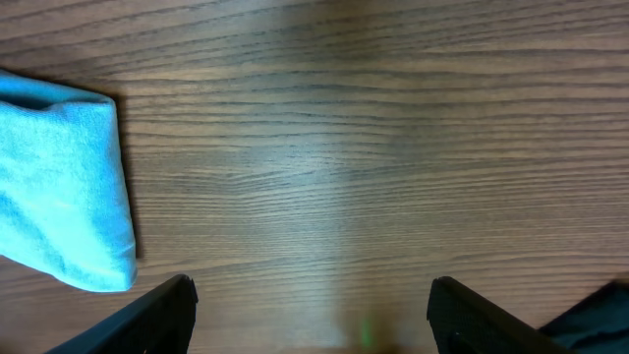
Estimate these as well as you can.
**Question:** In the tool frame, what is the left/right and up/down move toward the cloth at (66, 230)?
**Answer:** left by 16.4cm / down by 4.9cm

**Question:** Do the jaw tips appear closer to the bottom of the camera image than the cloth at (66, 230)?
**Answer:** yes

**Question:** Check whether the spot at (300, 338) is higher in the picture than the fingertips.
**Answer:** no

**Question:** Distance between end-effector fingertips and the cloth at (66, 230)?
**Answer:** approximately 20.0cm

